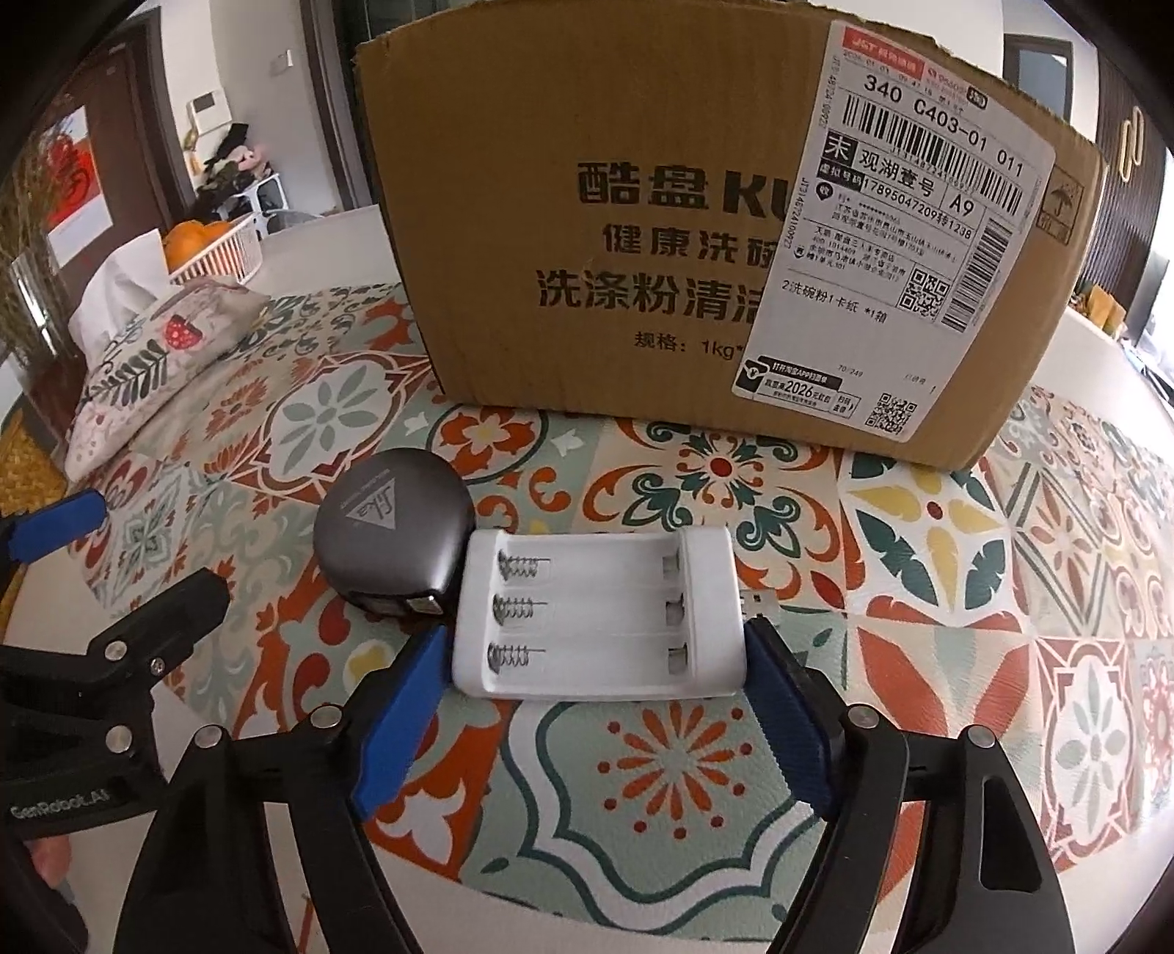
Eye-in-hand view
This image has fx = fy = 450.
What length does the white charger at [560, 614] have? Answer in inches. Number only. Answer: 2.9
